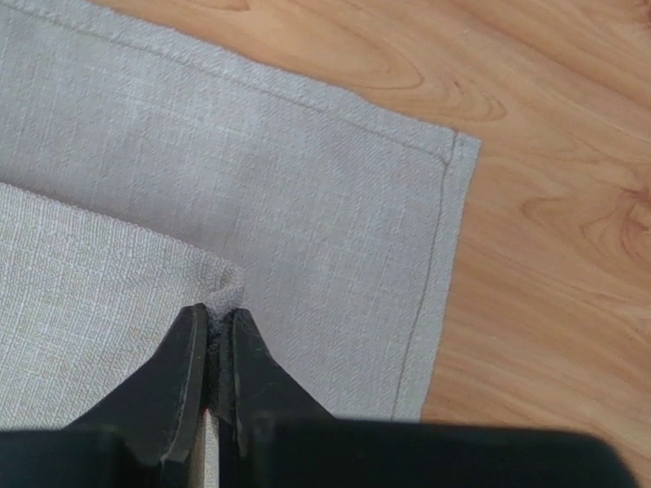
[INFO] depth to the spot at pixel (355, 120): 0.199 m.
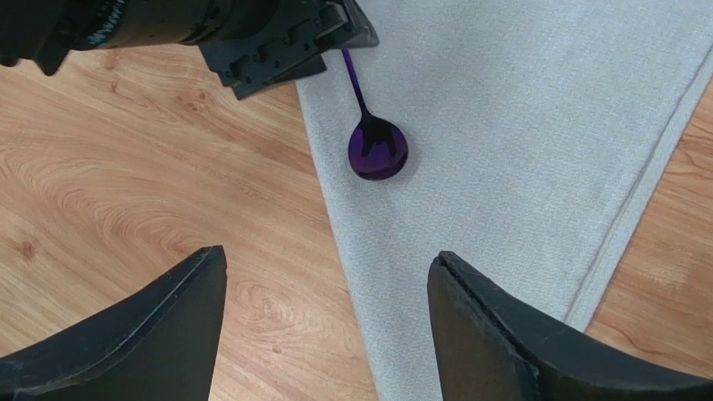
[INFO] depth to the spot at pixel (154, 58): 0.447 m.
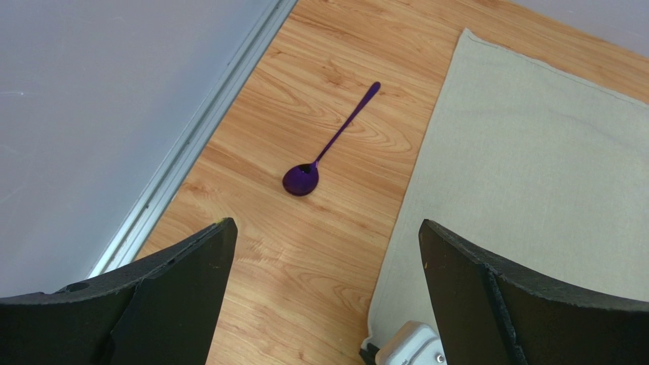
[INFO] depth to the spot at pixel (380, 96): 0.466 m.
